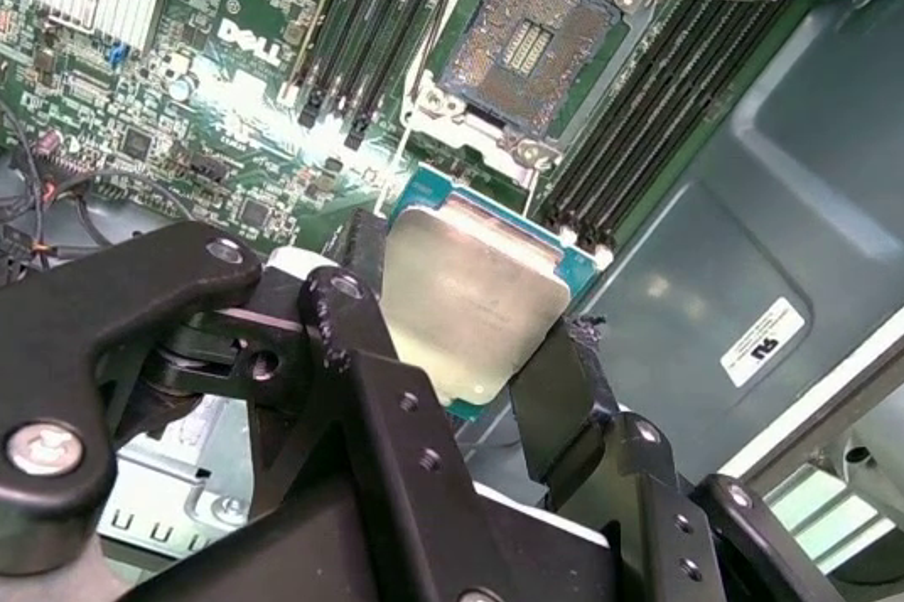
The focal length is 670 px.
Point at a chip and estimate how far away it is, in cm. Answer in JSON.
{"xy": [540, 26], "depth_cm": 26.2}
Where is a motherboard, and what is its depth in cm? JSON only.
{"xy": [277, 76], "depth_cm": 27.7}
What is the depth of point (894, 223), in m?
0.191
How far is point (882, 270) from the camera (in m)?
0.186
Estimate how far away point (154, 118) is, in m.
0.288
